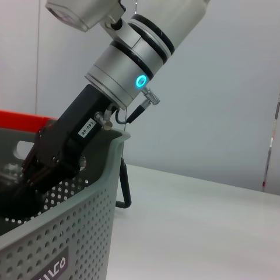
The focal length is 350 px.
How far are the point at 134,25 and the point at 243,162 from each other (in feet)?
2.08

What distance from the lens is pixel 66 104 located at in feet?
2.41

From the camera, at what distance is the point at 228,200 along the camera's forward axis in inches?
31.19

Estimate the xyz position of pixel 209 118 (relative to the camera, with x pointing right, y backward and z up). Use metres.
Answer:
(0.181, -0.944, 0.057)

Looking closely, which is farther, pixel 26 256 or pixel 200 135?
pixel 200 135

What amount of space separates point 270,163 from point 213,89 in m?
0.23

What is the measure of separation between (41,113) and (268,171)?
59.0 cm

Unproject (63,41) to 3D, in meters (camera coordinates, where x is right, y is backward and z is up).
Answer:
(-0.149, -0.687, 0.191)

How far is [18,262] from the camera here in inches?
9.36

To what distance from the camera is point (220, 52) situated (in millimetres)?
907

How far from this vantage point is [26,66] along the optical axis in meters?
0.60

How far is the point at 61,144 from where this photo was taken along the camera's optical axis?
40.0 centimetres

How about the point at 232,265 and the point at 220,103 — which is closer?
the point at 232,265

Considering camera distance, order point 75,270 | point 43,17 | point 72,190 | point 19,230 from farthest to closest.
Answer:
point 43,17 → point 72,190 → point 75,270 → point 19,230

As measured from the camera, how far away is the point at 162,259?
1.695 ft

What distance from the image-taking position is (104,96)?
40.5 centimetres

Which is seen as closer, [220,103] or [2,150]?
[2,150]

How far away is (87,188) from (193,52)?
68.4 centimetres

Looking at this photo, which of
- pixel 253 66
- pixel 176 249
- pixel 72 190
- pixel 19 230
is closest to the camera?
pixel 19 230

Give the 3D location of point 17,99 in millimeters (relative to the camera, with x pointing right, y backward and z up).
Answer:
(-208, -598, 68)

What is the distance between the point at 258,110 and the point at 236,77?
99 millimetres

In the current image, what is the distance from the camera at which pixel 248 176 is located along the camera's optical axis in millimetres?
941

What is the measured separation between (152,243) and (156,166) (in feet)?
1.50
